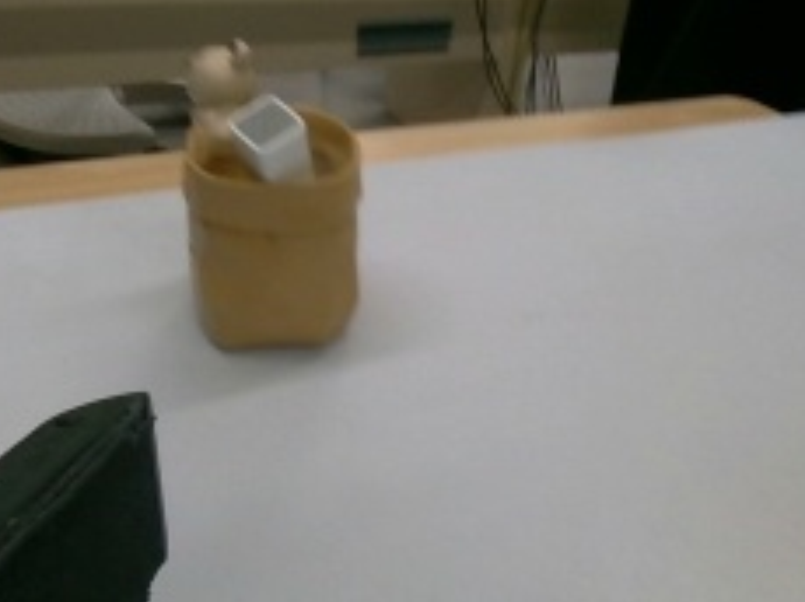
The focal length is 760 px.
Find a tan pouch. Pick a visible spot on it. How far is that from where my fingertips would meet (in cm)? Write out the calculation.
Where the fingertips would meet: pixel (478, 428), depth ~ 11.4 cm
Tan pouch: pixel (271, 229), depth ~ 27.0 cm
Ahead = object depth - fingertip depth = 27.0 - 11.4 = 15.6 cm
Right of the fingertips ~ -6.0 cm
Down from the fingertips ~ -6.1 cm
Straight-line distance = sqrt(ahead**2 + right**2 + down**2) = sqrt(15.6**2 + (-6.0)**2 + (-6.1)**2) = 17.8 cm
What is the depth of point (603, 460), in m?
0.282
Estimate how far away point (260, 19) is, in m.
1.389
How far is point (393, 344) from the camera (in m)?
0.326
